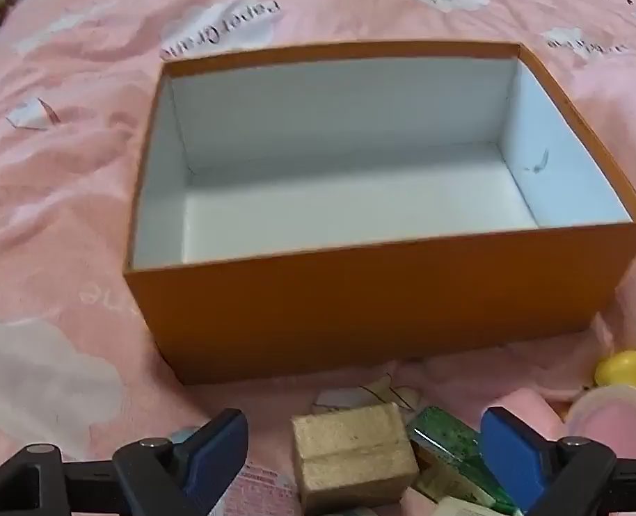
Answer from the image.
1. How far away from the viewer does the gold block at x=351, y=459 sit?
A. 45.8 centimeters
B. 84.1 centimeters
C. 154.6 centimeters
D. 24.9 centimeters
D. 24.9 centimeters
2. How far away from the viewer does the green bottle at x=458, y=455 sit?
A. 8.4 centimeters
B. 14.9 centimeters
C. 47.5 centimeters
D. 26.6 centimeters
D. 26.6 centimeters
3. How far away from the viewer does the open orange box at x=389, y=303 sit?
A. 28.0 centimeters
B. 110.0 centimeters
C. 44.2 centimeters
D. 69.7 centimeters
A. 28.0 centimeters
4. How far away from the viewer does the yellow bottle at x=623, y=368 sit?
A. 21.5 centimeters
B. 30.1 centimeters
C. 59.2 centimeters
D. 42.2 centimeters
B. 30.1 centimeters
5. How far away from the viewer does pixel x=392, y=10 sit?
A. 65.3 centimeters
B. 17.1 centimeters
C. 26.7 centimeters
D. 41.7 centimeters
A. 65.3 centimeters
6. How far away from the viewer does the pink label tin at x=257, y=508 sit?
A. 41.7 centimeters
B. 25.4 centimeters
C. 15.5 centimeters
B. 25.4 centimeters
